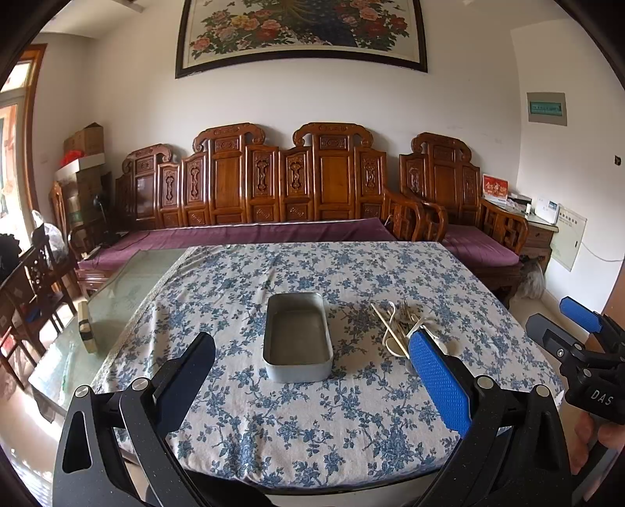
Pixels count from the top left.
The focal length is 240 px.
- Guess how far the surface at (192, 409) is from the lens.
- 32.4 cm
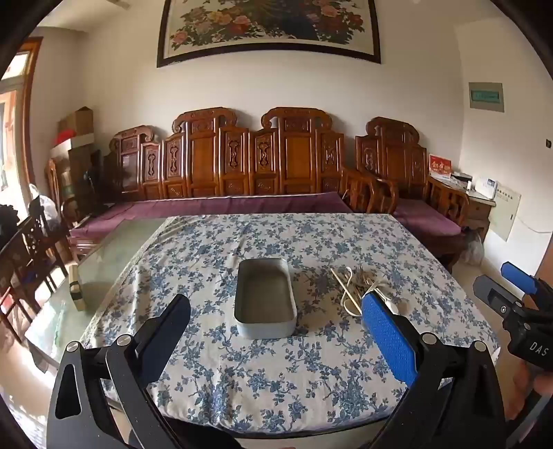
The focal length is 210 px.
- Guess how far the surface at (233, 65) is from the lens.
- 120.5 cm
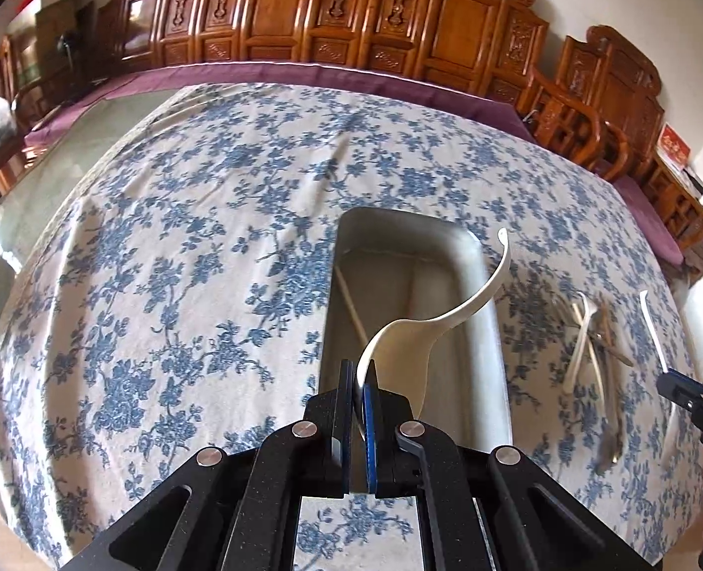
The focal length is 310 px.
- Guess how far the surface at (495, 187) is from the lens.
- 39.7 cm
